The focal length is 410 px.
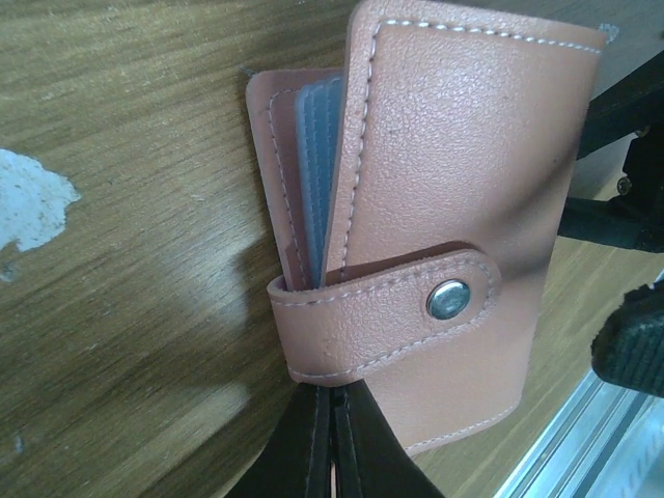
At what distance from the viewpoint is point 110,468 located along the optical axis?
78 millimetres

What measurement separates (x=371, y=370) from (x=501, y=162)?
0.050 meters

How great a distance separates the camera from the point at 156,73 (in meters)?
0.071

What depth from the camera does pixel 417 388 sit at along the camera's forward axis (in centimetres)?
9.6

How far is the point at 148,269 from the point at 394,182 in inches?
1.90

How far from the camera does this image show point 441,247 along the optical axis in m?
0.083

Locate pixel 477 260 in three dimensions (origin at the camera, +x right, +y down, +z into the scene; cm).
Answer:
(3.1, 0.2, 8.5)

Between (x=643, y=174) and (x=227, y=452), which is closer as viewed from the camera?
(x=227, y=452)

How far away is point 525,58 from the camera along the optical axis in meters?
0.072

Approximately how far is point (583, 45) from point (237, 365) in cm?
9.5

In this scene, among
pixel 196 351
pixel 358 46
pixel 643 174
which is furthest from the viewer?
pixel 643 174

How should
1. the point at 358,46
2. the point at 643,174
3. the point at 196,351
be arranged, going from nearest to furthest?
the point at 358,46, the point at 196,351, the point at 643,174

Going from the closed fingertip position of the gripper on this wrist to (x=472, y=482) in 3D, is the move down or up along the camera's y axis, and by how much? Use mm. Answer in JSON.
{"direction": "down", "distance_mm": 52}

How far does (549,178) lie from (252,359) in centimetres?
7.6

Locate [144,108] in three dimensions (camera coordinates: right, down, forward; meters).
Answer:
(-0.033, -0.026, 0.071)

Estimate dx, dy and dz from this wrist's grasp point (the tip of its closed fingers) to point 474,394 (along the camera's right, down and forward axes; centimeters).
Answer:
(3.8, 0.4, 1.3)

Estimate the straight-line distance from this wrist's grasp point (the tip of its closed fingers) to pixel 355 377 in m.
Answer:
0.015

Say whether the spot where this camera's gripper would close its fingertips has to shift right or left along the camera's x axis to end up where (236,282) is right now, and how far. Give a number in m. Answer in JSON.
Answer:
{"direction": "left", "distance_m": 0.021}

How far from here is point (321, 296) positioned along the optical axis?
0.254 feet

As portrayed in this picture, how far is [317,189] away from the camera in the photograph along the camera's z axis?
79 mm

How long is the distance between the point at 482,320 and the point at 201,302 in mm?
63

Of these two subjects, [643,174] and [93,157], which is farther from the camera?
[643,174]

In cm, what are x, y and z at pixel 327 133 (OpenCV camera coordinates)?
(-0.1, -2.3, 7.6)

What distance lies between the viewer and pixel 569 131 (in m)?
0.084

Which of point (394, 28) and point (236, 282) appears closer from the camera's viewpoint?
point (394, 28)

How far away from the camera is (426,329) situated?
3.42 inches

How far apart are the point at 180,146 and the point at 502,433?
15.5cm
